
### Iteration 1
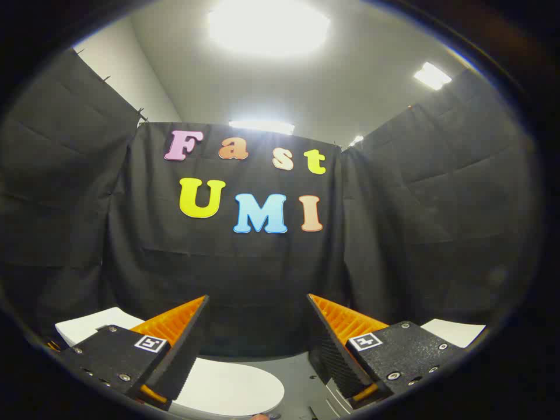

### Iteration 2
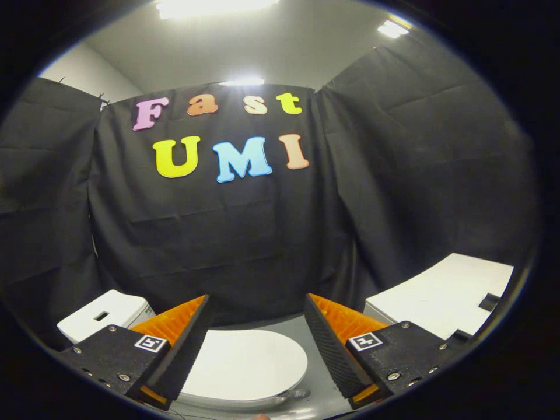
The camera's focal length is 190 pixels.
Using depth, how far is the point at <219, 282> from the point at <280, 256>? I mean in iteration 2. Somewhere around 0.44 m.
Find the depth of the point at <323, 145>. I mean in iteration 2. Maybe 1.28 m.
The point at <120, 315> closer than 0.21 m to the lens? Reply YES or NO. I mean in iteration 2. NO
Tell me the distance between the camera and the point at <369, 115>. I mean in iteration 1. Looks like 2.46 m.
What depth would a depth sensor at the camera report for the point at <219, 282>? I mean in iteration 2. 1.08 m from the camera.
